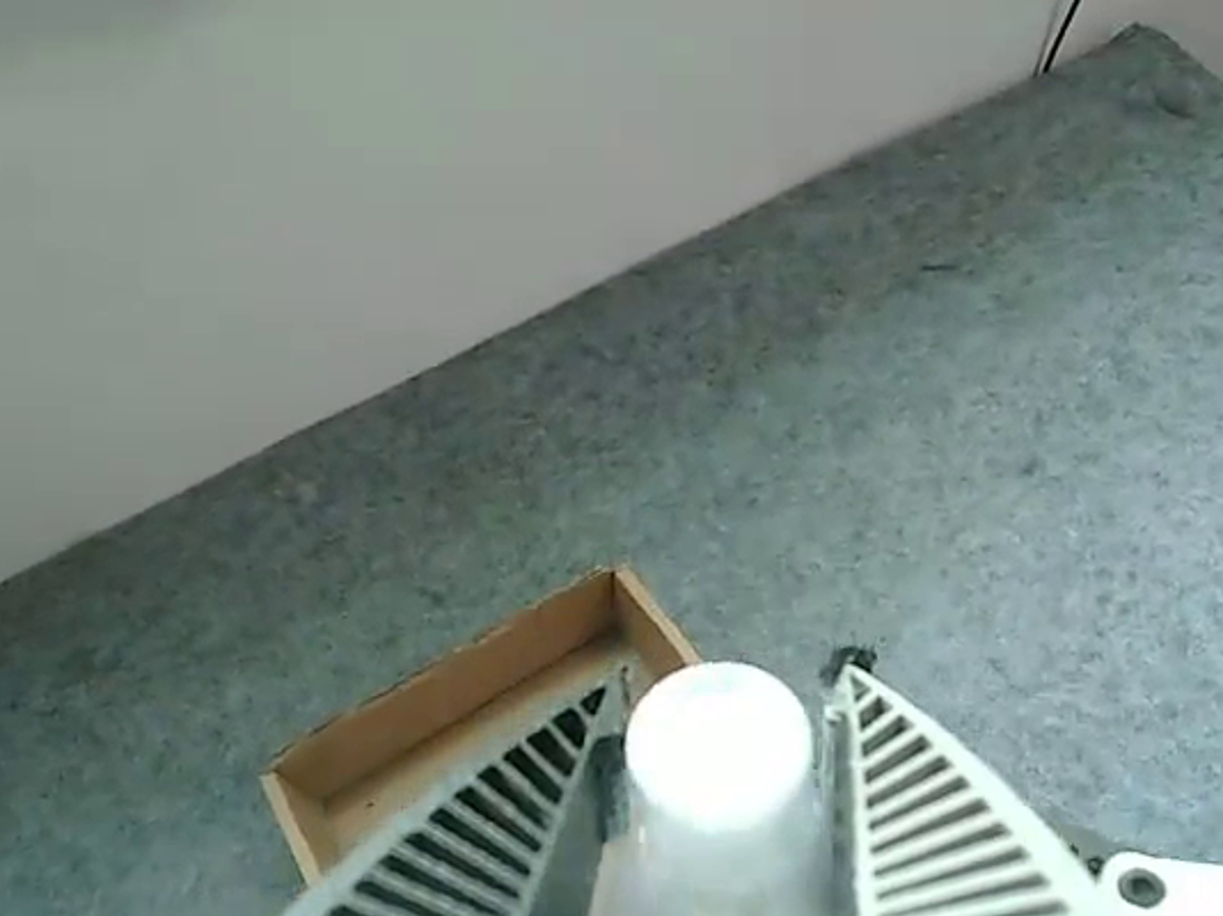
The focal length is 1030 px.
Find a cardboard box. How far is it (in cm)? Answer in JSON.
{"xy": [374, 756], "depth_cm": 40.5}
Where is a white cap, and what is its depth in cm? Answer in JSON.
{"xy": [720, 745], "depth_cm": 12.4}
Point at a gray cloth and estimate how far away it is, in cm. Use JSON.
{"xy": [965, 411], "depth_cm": 49.5}
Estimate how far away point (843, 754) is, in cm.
11.6
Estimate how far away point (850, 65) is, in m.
0.55
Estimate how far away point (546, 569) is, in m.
0.46
